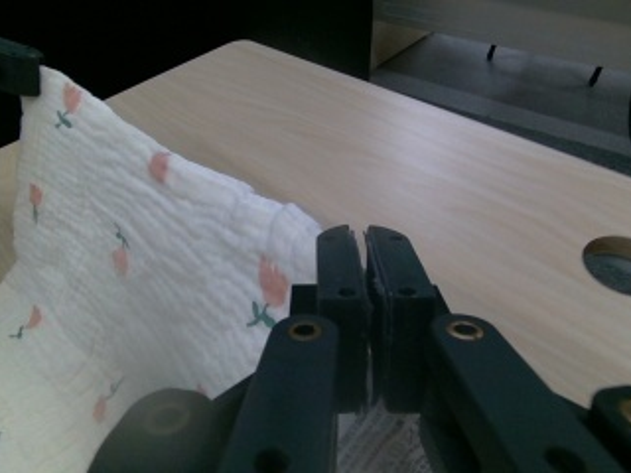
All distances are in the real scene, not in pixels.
> Straight-line distance, the spot at pixel x=523, y=180 to the spot at pixel x=338, y=93? Round it.
Straight line: 22 centimeters.
> Straight-line distance, the spot at pixel x=450, y=257 to the spot at pixel x=22, y=48? Round it.
Straight line: 29 centimeters.
> Straight-line distance, the spot at pixel x=422, y=343 to the spot at pixel x=594, y=290? Round it.
Straight line: 23 centimeters.
